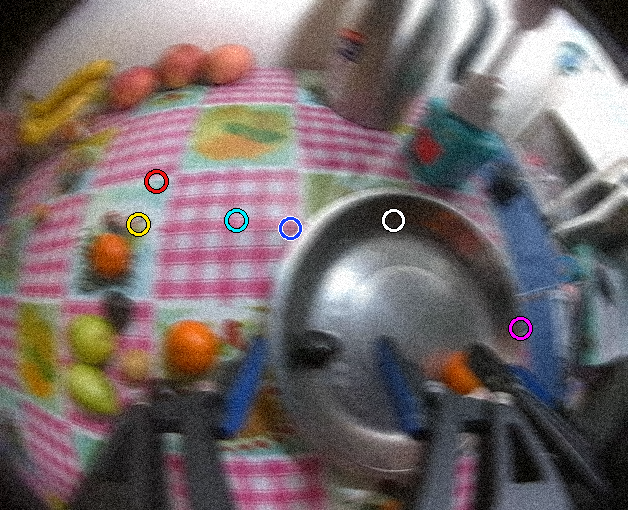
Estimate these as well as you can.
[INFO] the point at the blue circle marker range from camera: 19.7 centimeters.
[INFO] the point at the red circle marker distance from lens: 18.8 centimeters.
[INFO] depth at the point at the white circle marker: 20.2 centimeters.
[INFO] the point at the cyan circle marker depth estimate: 19.1 centimeters.
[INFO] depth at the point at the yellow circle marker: 17.3 centimeters.
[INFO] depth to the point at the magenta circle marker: 17.4 centimeters.
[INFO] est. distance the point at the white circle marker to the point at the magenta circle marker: 17.3 centimeters.
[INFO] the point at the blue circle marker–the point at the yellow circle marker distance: 14.4 centimeters.
